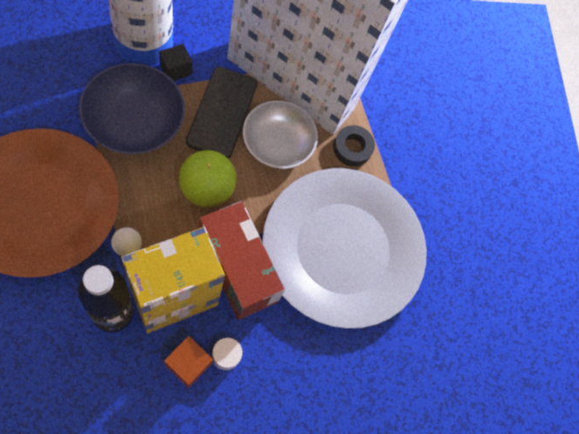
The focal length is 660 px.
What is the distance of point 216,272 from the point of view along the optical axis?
2.463 feet

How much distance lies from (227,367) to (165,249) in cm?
19.2

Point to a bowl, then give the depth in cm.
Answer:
(280, 134), 99.6 cm

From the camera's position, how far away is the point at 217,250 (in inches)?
33.31

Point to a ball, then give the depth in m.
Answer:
(126,241), 0.867 m

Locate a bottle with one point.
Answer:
[106, 299]

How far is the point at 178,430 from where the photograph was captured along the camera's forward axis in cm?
83.5

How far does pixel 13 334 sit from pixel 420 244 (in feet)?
1.843

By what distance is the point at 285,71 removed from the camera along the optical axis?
0.957 metres

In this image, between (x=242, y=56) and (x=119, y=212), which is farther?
(x=242, y=56)

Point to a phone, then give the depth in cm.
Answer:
(221,112), 98.9 cm

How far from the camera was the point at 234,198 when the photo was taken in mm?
953

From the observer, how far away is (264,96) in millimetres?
1019

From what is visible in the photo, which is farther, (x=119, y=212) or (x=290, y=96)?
(x=290, y=96)

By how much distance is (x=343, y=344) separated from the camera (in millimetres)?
906

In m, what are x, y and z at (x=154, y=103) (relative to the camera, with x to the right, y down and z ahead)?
(-0.200, -0.168, 0.981)

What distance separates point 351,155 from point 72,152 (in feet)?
1.313

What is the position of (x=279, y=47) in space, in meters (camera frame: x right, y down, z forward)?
(-0.014, -0.236, 0.922)

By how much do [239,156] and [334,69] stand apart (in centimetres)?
19.7

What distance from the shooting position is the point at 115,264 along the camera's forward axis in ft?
2.938
